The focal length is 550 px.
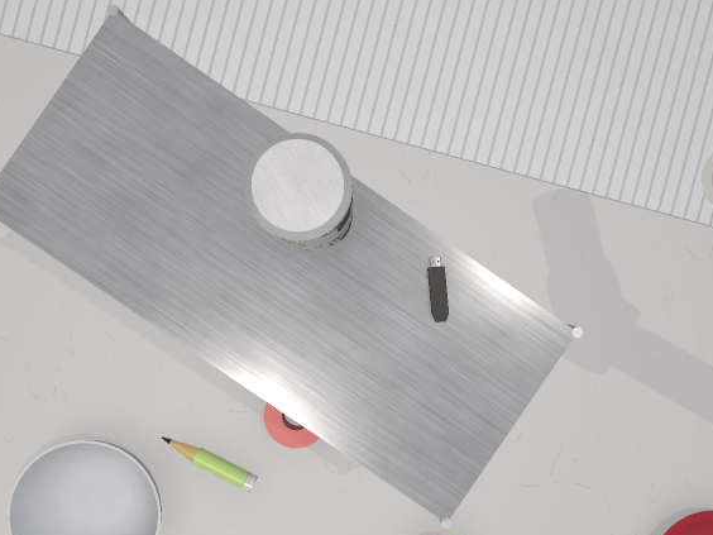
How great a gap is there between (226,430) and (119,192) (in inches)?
12.81

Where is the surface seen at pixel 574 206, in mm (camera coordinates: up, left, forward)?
(69, -249, 630)

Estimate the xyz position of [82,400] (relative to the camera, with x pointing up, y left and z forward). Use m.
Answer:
(-0.149, 0.307, 0.624)

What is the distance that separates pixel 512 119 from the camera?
145.8cm

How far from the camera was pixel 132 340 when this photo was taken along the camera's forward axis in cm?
62.6

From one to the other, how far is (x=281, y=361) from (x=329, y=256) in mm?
84

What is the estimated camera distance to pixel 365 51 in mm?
1458

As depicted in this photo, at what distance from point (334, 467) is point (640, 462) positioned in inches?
13.86

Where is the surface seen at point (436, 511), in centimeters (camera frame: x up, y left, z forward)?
(-18.0, -5.9, 40.3)

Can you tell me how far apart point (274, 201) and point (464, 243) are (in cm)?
39.3

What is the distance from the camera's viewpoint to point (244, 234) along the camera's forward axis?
1.327 ft

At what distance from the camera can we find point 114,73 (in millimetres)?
405

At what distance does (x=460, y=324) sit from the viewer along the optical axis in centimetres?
40.4

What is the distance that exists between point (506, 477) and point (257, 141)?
467mm

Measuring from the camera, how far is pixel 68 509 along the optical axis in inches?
24.31

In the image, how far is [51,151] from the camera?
40.4 cm

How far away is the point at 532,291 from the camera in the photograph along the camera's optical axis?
628mm
